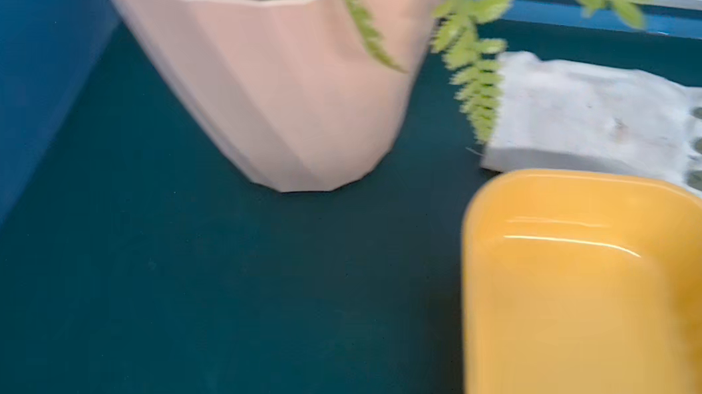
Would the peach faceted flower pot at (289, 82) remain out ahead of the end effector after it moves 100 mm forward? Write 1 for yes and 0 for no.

1

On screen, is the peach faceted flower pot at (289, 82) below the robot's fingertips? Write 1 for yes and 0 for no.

0.

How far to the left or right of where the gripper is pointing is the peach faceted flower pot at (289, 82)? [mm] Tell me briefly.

About 44 mm to the left, I think.

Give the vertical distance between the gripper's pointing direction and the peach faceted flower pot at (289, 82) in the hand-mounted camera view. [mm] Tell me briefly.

Nudge it 14 mm up.

